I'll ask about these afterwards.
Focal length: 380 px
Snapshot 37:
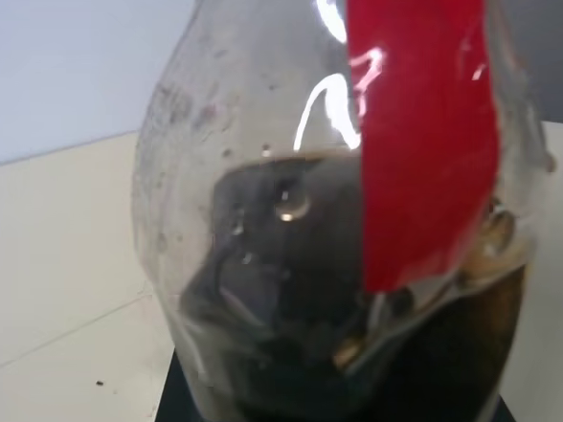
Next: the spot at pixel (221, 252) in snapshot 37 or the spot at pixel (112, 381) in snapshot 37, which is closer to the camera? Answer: the spot at pixel (221, 252) in snapshot 37
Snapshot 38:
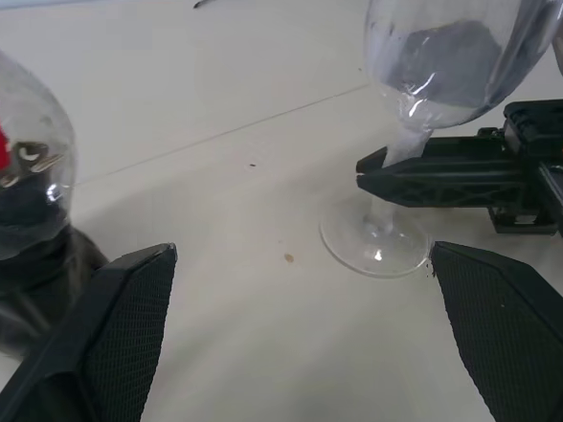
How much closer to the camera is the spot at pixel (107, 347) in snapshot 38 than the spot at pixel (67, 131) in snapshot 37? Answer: 45.5 centimeters
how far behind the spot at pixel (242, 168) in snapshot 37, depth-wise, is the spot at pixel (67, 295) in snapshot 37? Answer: approx. 7.5 centimeters
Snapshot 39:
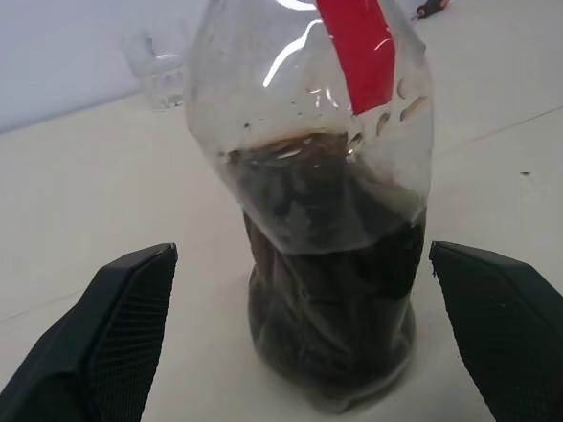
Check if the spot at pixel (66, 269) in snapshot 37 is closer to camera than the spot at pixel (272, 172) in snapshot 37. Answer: nope
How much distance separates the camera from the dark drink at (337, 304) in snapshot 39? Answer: approx. 9.7 centimeters
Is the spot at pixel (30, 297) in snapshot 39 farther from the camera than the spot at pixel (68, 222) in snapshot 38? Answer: yep
